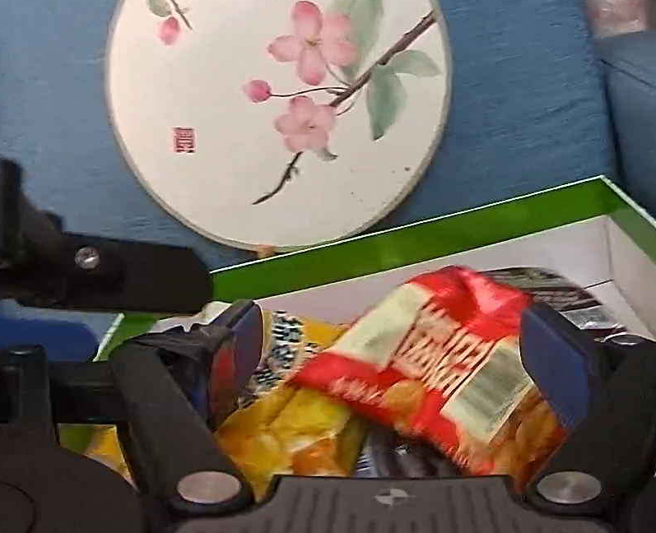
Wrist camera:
Operator: Need the closer of the spot at pixel (621, 383) and the red peanut packet at (444, 363) to the camera.
Robot: spot at pixel (621, 383)
Operator: farther from camera: the round blossom fan at (280, 75) or the spot at pixel (537, 316)?
Robot: round blossom fan at (280, 75)
Operator: Who is nearer to the camera, the spot at pixel (408, 446) or the spot at pixel (200, 147)?
Robot: spot at pixel (408, 446)
